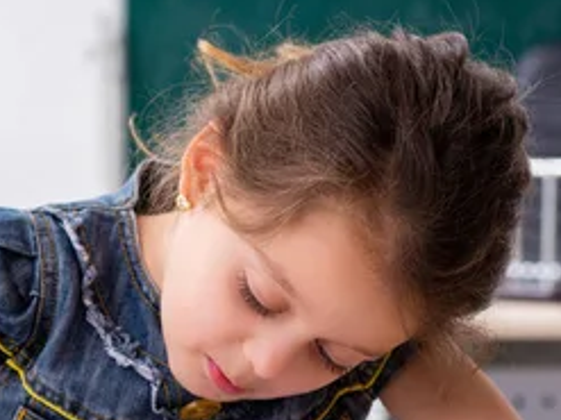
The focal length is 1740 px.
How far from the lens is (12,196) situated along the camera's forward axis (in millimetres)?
4782

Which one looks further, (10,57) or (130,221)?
(10,57)

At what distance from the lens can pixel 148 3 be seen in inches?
175

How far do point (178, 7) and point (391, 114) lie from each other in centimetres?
331

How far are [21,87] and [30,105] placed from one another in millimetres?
55

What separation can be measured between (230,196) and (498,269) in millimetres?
196

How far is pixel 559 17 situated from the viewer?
14.6 feet

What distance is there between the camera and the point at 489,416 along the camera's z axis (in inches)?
53.5

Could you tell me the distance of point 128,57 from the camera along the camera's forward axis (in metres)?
4.47

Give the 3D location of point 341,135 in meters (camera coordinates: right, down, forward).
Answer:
(0.04, -0.05, 1.17)

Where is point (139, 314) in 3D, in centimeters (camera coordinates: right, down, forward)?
(-11, 8, 138)

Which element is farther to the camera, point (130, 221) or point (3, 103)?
point (3, 103)

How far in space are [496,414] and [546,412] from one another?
1331mm

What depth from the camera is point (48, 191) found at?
188 inches

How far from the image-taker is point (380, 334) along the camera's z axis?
1156mm

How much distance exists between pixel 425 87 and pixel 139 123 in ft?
10.9

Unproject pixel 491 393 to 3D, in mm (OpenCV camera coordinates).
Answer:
(166, 145, 1386)

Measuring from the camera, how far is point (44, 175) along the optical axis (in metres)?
4.78

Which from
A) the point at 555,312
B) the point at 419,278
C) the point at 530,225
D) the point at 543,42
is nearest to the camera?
the point at 419,278

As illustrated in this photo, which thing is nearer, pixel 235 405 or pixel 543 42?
pixel 235 405

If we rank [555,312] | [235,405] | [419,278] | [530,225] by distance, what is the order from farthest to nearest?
[530,225], [555,312], [235,405], [419,278]

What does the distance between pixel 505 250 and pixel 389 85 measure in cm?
15

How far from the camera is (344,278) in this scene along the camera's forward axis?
1.13 meters
